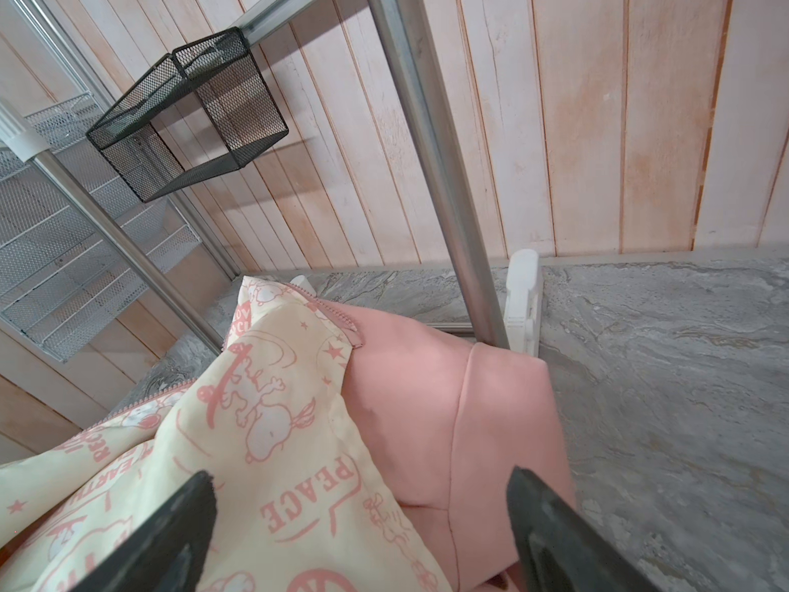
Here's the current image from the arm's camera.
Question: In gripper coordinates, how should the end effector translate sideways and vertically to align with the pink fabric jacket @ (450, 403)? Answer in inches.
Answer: The alignment correction needed for the pink fabric jacket @ (450, 403) in gripper coordinates is 2 in to the right and 2 in down.

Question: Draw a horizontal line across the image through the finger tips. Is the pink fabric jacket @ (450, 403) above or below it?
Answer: In the image, the pink fabric jacket @ (450, 403) is above the finger tips.

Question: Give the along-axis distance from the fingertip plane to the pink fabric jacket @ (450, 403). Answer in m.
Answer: The pink fabric jacket @ (450, 403): 0.08 m.

